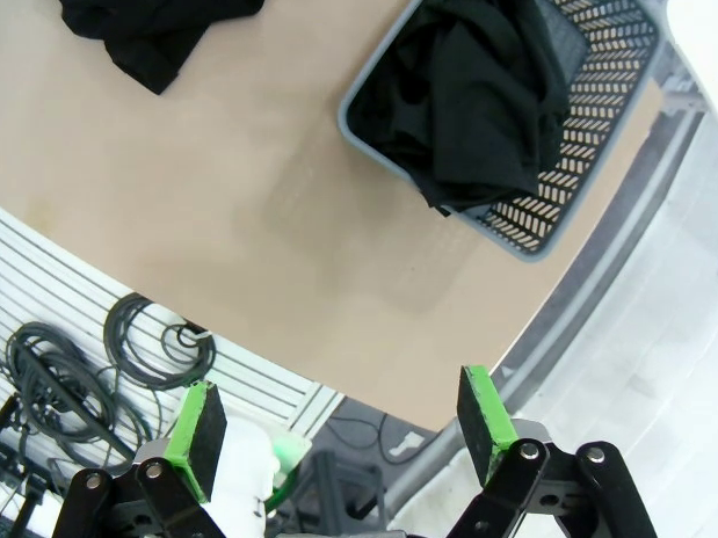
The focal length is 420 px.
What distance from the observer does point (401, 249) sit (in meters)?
0.468

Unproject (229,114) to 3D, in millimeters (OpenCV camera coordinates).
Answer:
(-130, -155, 391)

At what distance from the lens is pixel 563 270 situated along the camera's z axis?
509 mm

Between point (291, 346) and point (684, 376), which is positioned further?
point (684, 376)

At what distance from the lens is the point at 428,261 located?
1.566 ft

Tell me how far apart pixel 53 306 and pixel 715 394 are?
5.496 ft

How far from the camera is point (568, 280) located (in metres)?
1.584

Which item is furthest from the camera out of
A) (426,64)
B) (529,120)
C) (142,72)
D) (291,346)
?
(291,346)

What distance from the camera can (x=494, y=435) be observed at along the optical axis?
3.81 inches

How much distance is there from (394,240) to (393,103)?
19.5 centimetres

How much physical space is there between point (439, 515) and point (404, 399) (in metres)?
1.348

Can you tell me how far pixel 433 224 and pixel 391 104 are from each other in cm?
19.4

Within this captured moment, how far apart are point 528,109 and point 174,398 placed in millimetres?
654

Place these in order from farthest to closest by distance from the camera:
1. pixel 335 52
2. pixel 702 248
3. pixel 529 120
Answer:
pixel 702 248
pixel 335 52
pixel 529 120

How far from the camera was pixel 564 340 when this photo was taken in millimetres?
1598

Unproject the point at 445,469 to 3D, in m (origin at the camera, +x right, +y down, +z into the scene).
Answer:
(0.375, 0.861, 1.657)

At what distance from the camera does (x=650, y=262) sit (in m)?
1.392

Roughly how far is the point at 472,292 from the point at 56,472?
84.5 cm

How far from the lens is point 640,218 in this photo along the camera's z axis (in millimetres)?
1511

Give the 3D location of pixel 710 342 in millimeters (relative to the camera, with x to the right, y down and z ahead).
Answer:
(1155, 237, 1025)

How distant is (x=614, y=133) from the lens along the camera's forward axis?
0.334m

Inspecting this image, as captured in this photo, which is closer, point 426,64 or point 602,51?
point 426,64

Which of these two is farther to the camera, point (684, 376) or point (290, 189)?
point (684, 376)
